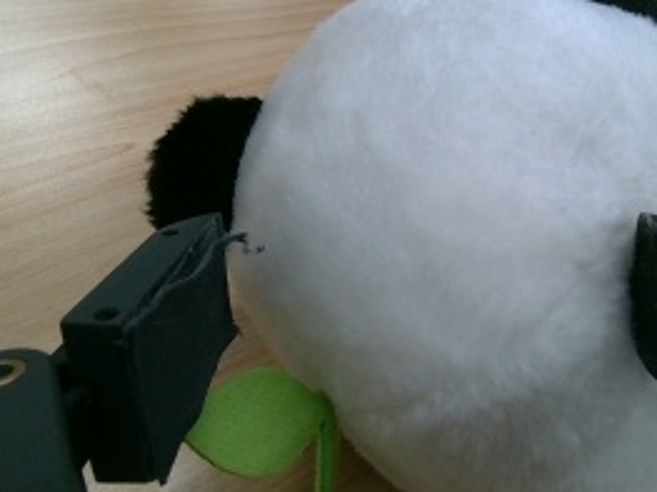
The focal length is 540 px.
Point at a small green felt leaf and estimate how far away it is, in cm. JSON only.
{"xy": [268, 415], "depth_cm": 9.8}
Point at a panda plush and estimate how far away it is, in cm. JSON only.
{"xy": [650, 76], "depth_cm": 11.3}
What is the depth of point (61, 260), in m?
0.163
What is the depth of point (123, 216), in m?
0.181
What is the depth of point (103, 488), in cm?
12.8
